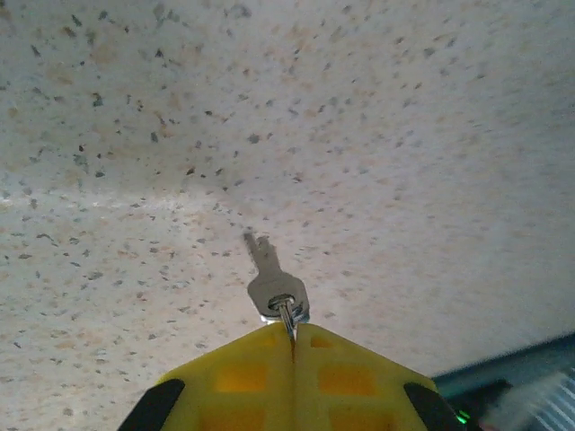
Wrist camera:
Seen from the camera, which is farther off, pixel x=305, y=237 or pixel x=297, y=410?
Pixel x=305, y=237
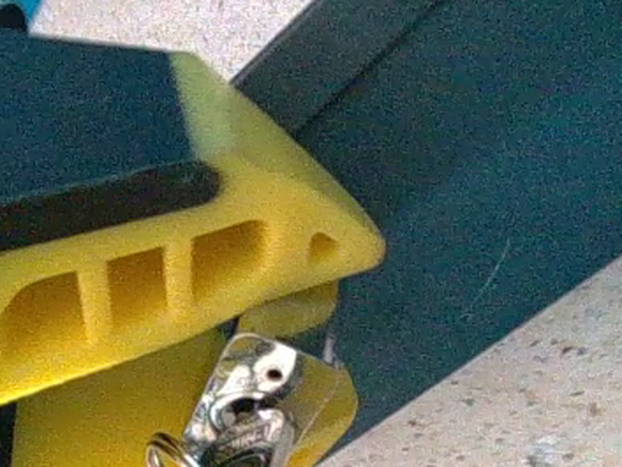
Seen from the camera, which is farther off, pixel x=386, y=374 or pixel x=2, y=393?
Pixel x=386, y=374
